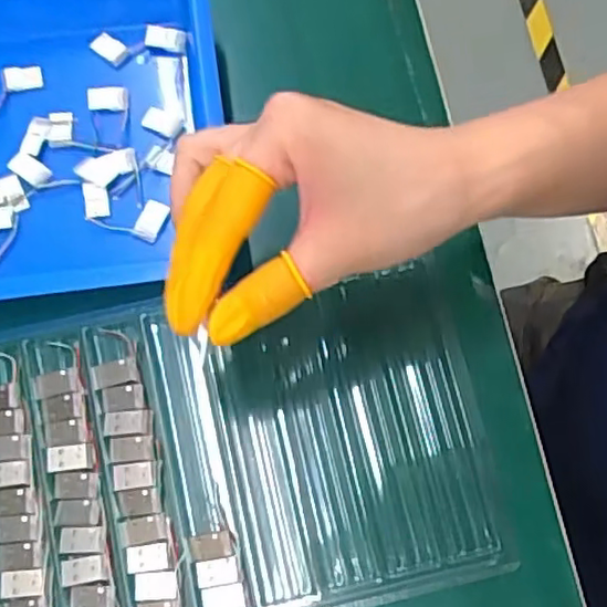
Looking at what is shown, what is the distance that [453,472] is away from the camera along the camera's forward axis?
0.318 m

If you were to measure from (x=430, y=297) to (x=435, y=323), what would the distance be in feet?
0.044

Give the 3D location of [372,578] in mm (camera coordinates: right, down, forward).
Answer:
(31, 125, 296)

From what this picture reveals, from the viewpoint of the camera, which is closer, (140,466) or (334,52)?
(140,466)

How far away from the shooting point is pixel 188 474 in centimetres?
31.6

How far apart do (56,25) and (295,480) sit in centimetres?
27.6

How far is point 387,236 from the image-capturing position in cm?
26.0

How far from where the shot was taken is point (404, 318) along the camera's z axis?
1.142 feet

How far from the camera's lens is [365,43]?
16.31 inches

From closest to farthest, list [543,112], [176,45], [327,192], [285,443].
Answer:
[327,192] < [543,112] < [285,443] < [176,45]

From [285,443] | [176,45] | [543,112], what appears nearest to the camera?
[543,112]

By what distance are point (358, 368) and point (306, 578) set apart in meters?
0.104

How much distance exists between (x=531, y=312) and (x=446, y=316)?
0.691 feet

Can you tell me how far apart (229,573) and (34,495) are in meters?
0.096

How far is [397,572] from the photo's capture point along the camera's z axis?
29.7 cm

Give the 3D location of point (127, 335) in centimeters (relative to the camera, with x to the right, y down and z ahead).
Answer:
(-8.4, 1.8, 34.2)

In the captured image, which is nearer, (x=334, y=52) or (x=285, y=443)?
(x=285, y=443)

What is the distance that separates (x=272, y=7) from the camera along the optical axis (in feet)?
1.403

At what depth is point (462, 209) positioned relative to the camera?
26.3cm

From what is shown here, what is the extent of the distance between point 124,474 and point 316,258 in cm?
14.0

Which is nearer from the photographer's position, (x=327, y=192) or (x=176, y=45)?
(x=327, y=192)

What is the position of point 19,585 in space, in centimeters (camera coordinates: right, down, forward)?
(-12.6, 12.6, 29.7)

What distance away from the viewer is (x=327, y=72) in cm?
41.3
